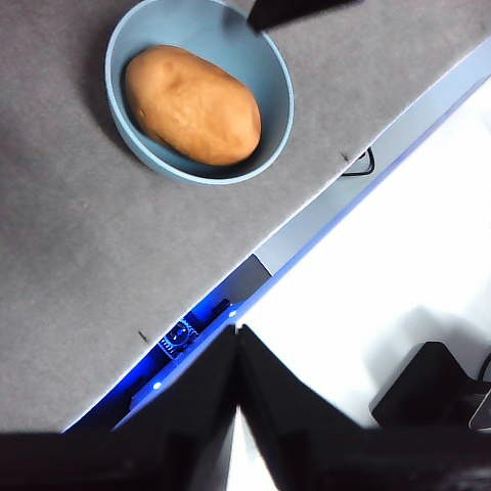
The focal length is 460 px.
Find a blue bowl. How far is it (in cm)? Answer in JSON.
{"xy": [207, 28], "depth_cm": 30.6}
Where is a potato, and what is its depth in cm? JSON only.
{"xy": [186, 102], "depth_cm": 27.5}
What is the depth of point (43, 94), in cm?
29.5
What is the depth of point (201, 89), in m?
0.276
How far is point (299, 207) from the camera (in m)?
0.360
